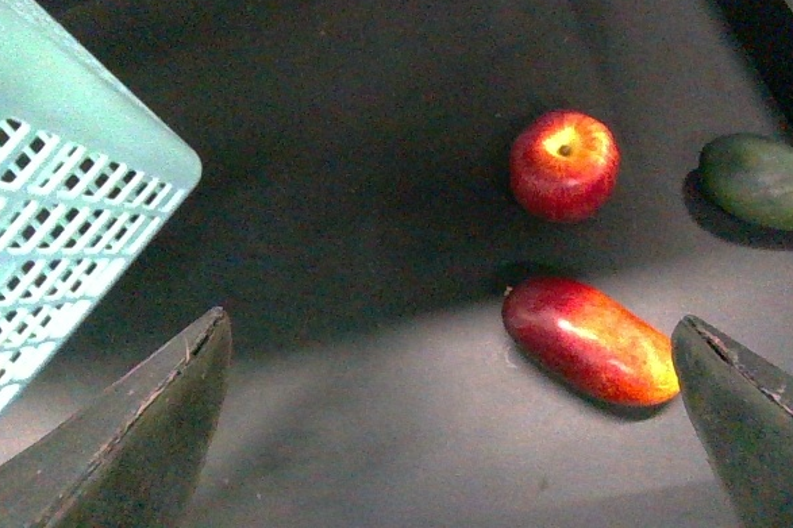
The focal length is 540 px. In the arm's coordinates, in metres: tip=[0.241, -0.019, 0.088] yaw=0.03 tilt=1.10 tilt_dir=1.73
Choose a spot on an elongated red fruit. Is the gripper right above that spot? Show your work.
Elongated red fruit: at (589, 340)
Where the gripper would land: (528, 486)
Error right in the image ~ 0.049 m
Error up in the image ~ 0.078 m
Image right, in the arm's axes = (cos(yaw), sin(yaw)) = (cos(0.03), sin(0.03)) = (1.000, 0.030)
Image up, in the arm's axes = (-sin(yaw), cos(yaw)) = (-0.030, 1.000)
Move = error right * image right + error up * image up = 0.049 * (1.000, 0.030) + 0.078 * (-0.030, 1.000) = (0.047, 0.079) m
Target = tip + move = (0.241, -0.019) + (0.047, 0.079) = (0.288, 0.060) m
Length of the move = sqrt(0.047**2 + 0.079**2) = 0.092 m
Lined up (within 0.02 m)? 0.092 >= 0.02, so no
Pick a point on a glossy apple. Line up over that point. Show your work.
Glossy apple: at (565, 164)
Where the gripper would land: (528, 486)
Error right in the image ~ 0.051 m
Error up in the image ~ 0.197 m
Image right, in the arm's axes = (cos(yaw), sin(yaw)) = (cos(0.03), sin(0.03)) = (1.000, 0.030)
Image up, in the arm's axes = (-sin(yaw), cos(yaw)) = (-0.030, 1.000)
Move = error right * image right + error up * image up = 0.051 * (1.000, 0.030) + 0.197 * (-0.030, 1.000) = (0.045, 0.199) m
Target = tip + move = (0.241, -0.019) + (0.045, 0.199) = (0.286, 0.180) m
Length of the move = sqrt(0.045**2 + 0.199**2) = 0.204 m
Already lined up (within 0.02 m)? 0.204 >= 0.02, so no
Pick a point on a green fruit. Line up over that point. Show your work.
Green fruit: at (769, 182)
Where the gripper would land: (528, 486)
Error right in the image ~ 0.182 m
Error up in the image ~ 0.174 m
Image right, in the arm's axes = (cos(yaw), sin(yaw)) = (cos(0.03), sin(0.03)) = (1.000, 0.030)
Image up, in the arm's axes = (-sin(yaw), cos(yaw)) = (-0.030, 1.000)
Move = error right * image right + error up * image up = 0.182 * (1.000, 0.030) + 0.174 * (-0.030, 1.000) = (0.177, 0.179) m
Target = tip + move = (0.241, -0.019) + (0.177, 0.179) = (0.418, 0.160) m
Length of the move = sqrt(0.177**2 + 0.179**2) = 0.252 m
Already lined up (within 0.02 m)? 0.252 >= 0.02, so no
